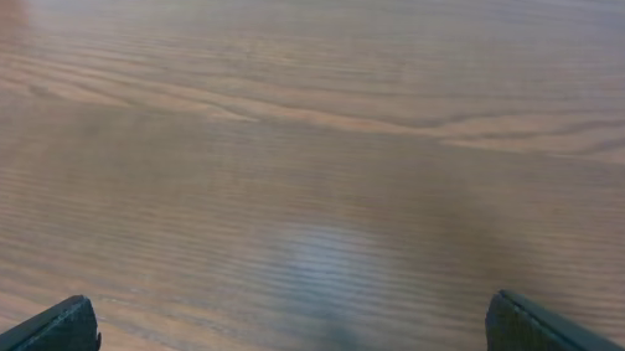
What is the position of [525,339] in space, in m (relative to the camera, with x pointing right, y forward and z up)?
(0.042, 0.082, -0.033)

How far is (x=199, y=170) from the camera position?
280 mm

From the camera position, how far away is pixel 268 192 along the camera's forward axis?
0.27 meters

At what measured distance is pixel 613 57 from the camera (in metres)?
0.39

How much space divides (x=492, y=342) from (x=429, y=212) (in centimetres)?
17.5

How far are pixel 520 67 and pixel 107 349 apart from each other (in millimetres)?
388

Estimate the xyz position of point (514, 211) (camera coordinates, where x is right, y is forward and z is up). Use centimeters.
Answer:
(13.0, 27.0, -2.3)

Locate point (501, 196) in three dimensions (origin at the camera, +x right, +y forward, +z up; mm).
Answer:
(125, 277, -14)

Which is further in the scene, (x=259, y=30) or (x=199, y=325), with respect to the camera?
(x=259, y=30)

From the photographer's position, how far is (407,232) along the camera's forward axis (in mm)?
256

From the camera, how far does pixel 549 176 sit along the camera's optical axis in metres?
0.29

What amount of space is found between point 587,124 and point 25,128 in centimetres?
44.1

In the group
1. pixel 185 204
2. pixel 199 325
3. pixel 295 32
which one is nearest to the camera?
pixel 199 325

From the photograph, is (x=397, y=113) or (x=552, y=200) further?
(x=397, y=113)

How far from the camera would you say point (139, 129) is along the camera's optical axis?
305mm

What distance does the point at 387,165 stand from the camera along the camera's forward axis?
0.29 metres

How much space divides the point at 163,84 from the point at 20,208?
14.9 centimetres

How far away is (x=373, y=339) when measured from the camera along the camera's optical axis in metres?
0.21

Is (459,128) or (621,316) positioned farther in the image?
(459,128)

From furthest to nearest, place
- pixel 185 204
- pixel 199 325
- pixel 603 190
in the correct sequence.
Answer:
1. pixel 603 190
2. pixel 185 204
3. pixel 199 325

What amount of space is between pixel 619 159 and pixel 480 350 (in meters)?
0.19

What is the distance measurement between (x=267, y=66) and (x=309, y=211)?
162mm

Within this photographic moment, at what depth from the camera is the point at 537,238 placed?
0.26 m
